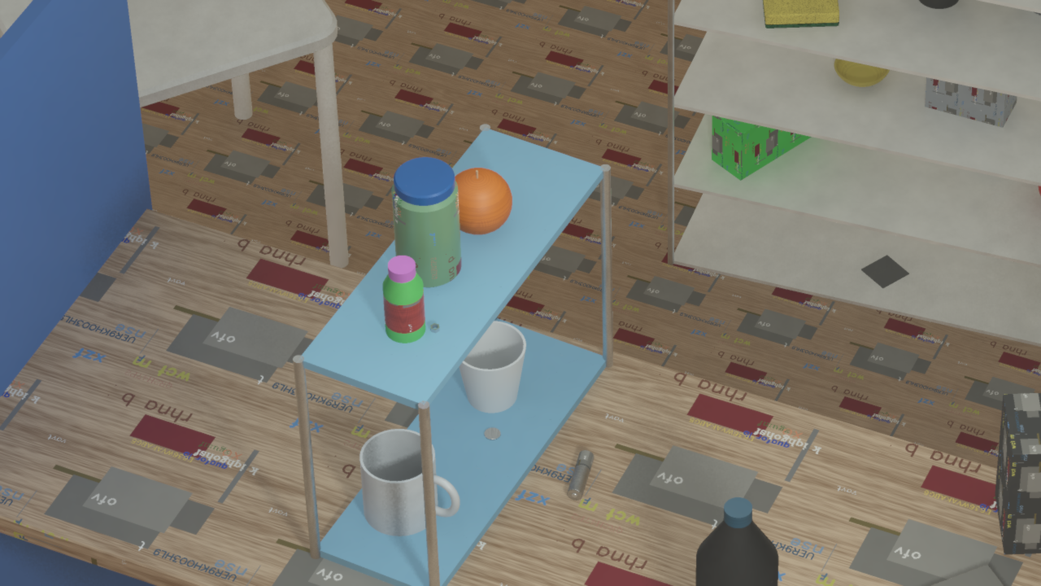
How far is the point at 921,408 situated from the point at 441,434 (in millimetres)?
1253

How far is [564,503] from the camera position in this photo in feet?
15.239

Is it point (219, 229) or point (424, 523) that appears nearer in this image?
point (424, 523)

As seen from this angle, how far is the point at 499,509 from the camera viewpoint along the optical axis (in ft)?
15.201

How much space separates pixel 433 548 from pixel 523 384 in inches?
14.29

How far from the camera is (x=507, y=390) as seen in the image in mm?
4712

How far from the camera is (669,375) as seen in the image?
4.792 meters

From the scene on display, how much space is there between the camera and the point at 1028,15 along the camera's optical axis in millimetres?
5672

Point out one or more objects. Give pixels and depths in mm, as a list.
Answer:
- coin (492, 434): 4711 mm
- jar (428, 219): 4376 mm

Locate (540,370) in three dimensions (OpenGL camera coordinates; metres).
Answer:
(0.024, -0.093, -4.788)

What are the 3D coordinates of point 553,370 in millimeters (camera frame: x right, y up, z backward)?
(39, -93, -4788)

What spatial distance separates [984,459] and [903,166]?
48.4 cm

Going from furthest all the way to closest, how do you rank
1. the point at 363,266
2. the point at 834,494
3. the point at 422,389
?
the point at 363,266 > the point at 834,494 > the point at 422,389

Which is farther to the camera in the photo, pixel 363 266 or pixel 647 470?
pixel 363 266

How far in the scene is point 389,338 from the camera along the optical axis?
439.8 cm

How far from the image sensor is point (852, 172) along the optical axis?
5.906 meters

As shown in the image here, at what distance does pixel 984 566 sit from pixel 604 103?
74.63 inches

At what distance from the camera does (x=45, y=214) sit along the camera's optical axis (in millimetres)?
4771
